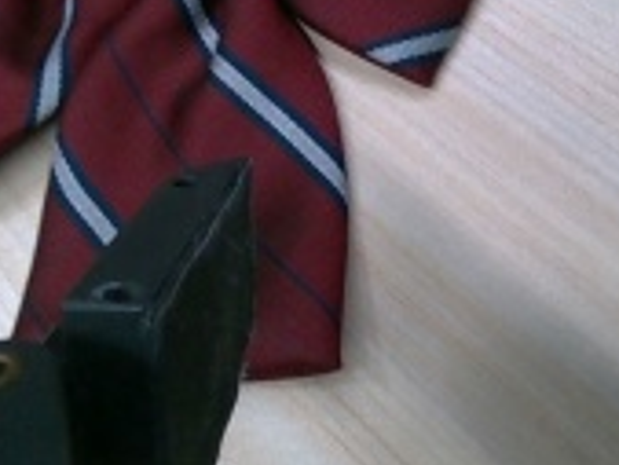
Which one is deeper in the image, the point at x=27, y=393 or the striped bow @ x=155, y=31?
the striped bow @ x=155, y=31
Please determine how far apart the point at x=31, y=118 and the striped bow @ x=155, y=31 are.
0.033m
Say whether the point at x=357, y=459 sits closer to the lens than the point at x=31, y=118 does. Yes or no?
yes
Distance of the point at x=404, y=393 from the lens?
0.136m
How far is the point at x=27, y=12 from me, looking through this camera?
0.171m
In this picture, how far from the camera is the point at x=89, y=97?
0.161m
